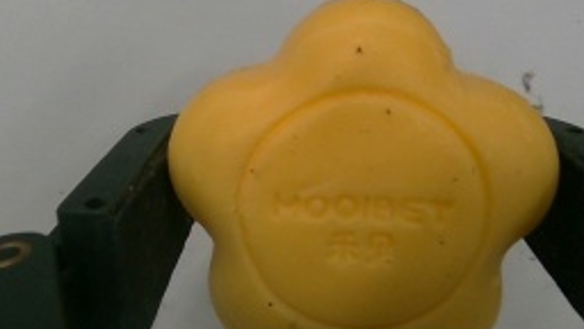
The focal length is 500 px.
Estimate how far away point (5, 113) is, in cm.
15.9
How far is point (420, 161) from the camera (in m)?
0.07
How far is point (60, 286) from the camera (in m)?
0.06
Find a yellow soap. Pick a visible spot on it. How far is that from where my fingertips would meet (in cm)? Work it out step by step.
Where the fingertips would meet: pixel (341, 152), depth ≈ 11.4 cm
Yellow soap: pixel (363, 161), depth ≈ 6.8 cm
Ahead = object depth - fingertip depth = 6.8 - 11.4 = -4.6 cm
Right of the fingertips ≈ -0.1 cm
Down from the fingertips ≈ -0.2 cm
Distance = √(ahead² + right² + down²) = √((-4.6)² + (-0.1)² + (-0.2)²) = 4.6 cm
